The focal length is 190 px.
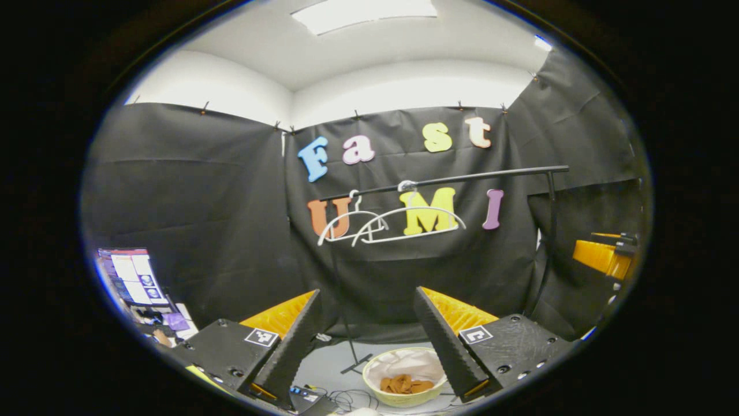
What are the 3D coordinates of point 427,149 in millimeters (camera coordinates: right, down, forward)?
(323, -421, 1033)

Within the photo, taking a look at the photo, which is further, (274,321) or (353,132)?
(353,132)

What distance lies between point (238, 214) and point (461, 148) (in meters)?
1.361

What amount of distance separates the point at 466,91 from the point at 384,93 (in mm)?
770

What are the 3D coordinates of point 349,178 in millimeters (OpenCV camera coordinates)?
(-151, -236, 1153)

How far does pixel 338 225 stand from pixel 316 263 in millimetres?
372

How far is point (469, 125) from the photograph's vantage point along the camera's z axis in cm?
94.5

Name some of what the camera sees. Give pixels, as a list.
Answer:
- black rail (451,179)
- round laundry hamper (405,398)

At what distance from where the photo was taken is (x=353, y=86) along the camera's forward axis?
149.4 centimetres

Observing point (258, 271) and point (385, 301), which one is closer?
point (258, 271)

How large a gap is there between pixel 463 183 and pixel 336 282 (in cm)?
106.3

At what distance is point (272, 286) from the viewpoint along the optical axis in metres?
0.942

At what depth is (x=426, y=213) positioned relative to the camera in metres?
1.028

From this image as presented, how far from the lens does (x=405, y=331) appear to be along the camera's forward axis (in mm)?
1105

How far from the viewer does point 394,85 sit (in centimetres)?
137.2

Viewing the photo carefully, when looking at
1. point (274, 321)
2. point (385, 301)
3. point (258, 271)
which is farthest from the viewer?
point (385, 301)

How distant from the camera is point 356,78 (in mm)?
1488

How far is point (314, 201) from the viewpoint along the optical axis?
1200 millimetres
